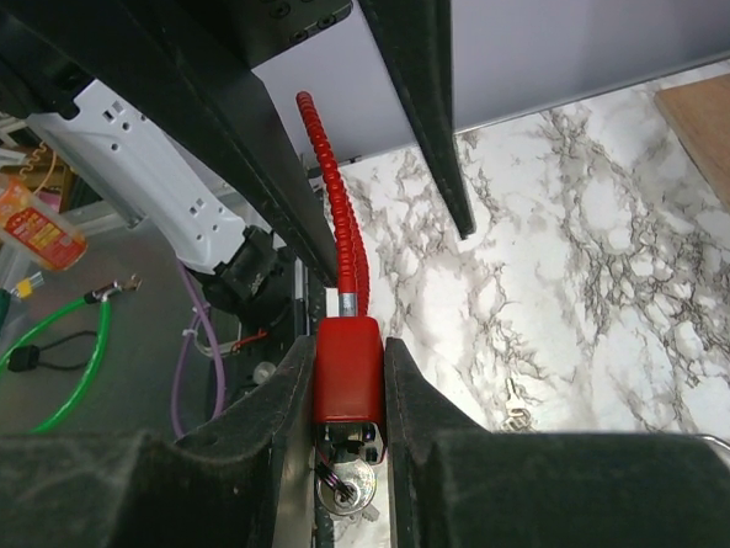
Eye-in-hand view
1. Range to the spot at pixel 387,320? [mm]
About 567 mm
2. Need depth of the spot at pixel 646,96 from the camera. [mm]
About 648 mm
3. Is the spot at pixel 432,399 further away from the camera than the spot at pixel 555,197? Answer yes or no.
No
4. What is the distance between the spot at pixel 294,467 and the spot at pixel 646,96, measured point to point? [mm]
About 736 mm
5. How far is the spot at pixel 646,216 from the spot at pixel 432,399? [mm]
About 557 mm
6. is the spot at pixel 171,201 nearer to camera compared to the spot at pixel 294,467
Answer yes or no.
No
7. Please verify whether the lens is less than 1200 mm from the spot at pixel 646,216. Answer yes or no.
Yes
